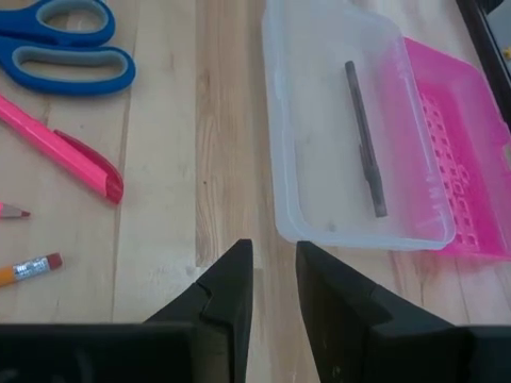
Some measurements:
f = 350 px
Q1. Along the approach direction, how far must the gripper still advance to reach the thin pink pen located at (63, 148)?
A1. 8.5 centimeters more.

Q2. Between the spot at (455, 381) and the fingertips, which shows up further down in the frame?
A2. The spot at (455, 381) is further down in the frame.

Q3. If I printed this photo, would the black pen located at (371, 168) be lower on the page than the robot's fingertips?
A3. Nope.

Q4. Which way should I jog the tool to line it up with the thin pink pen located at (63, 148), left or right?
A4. I'd say left.

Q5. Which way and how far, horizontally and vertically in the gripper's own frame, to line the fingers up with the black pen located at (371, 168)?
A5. You'd move 9.3 centimeters right and 2.4 centimeters down.

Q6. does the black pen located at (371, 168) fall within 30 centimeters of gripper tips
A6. Yep

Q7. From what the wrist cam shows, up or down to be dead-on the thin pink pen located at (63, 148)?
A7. Should be up.

